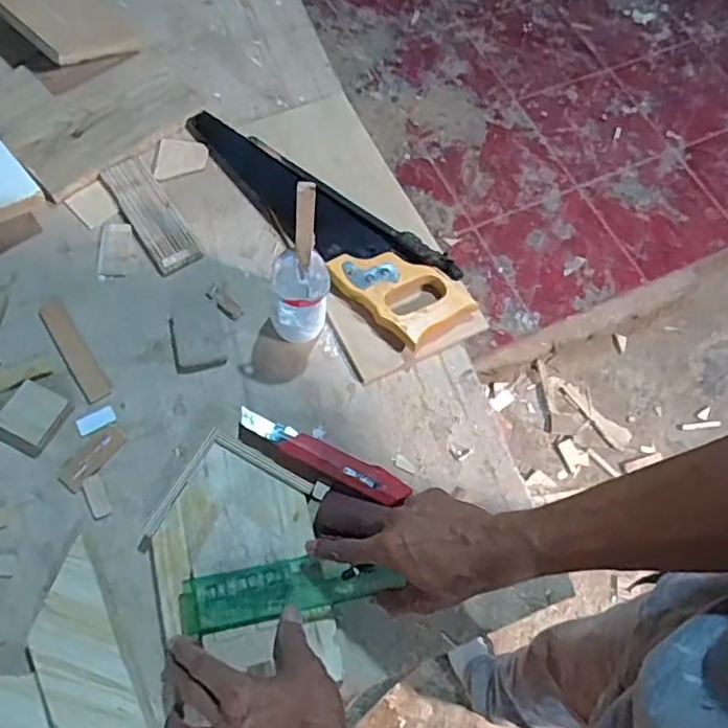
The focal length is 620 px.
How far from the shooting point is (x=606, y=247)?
57.85 inches

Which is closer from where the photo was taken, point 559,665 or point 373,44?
point 559,665

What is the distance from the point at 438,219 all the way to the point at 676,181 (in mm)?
625

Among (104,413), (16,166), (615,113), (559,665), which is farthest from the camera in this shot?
(615,113)

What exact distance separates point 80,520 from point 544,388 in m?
1.101

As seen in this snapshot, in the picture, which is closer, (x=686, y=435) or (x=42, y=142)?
(x=42, y=142)

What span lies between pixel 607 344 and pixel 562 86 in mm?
774

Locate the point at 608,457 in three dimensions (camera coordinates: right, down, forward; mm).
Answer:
(549, 210, 1397)

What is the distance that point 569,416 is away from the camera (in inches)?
56.10

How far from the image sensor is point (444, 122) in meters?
1.625

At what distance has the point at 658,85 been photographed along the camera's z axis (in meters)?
1.695

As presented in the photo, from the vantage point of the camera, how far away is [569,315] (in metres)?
1.397

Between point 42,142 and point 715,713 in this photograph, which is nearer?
point 715,713

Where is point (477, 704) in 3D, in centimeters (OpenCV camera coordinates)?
(20.5, 61.4, 112.3)

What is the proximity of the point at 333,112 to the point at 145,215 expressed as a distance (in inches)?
10.85

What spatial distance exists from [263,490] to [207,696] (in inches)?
7.11

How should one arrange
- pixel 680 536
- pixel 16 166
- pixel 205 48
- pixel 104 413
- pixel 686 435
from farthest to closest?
pixel 686 435 > pixel 205 48 > pixel 16 166 > pixel 104 413 > pixel 680 536

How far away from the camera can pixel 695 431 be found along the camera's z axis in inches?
56.18

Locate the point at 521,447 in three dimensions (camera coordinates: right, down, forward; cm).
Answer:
(35.1, 18.5, 138.7)

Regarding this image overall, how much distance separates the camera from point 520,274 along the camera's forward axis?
1.428 metres

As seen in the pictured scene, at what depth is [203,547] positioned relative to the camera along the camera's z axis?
0.556 meters

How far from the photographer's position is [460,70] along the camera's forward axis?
173.6 cm

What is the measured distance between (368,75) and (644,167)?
2.521 ft
